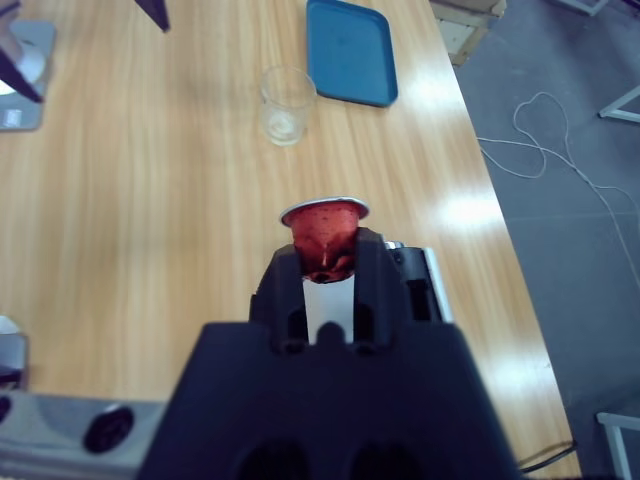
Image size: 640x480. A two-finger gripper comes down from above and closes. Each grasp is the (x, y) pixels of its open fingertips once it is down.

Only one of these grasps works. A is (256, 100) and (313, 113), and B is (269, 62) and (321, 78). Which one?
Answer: A

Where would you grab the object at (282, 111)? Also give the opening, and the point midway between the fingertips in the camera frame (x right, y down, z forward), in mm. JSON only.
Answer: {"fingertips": [[255, 100], [312, 110]], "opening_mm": 90, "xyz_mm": [-69, -235, 471]}

